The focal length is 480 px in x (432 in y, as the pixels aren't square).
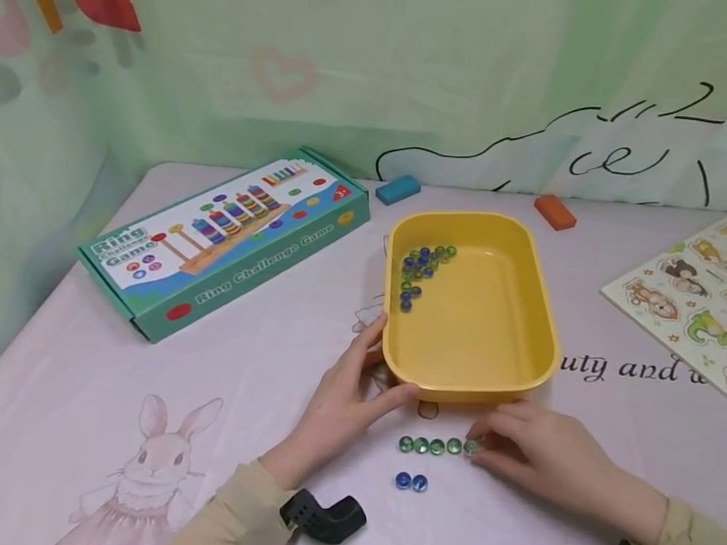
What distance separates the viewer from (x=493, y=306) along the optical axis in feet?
1.76

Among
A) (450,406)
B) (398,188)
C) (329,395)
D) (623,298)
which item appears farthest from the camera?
(398,188)

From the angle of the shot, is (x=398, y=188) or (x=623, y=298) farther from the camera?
(x=398, y=188)

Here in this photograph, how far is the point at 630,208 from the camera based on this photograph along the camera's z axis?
0.65 metres

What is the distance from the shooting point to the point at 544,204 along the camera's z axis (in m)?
0.64

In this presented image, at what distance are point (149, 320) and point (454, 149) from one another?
0.42m

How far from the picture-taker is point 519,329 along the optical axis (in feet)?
1.68

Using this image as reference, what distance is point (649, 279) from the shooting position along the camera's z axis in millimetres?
554

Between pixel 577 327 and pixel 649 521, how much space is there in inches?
9.13

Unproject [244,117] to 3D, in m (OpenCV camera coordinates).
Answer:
(-0.158, -0.231, 0.650)

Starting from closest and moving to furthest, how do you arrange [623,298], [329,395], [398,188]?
[329,395] < [623,298] < [398,188]

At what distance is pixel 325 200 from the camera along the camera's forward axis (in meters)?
0.60

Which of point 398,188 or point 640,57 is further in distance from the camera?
point 398,188

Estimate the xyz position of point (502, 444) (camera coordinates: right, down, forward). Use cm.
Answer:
(12.1, 16.5, 41.5)

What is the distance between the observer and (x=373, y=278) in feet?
1.91

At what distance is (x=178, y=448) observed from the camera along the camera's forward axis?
0.46 metres

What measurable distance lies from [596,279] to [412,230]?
233mm

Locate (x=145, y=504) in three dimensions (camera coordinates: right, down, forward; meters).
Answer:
(-0.181, 0.214, 0.432)

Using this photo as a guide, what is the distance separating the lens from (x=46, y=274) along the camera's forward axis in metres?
0.58

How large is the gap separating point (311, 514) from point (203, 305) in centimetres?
26.8

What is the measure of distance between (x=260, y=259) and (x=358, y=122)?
234mm

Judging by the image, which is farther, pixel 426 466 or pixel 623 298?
pixel 623 298

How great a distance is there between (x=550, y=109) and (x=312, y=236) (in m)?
0.33
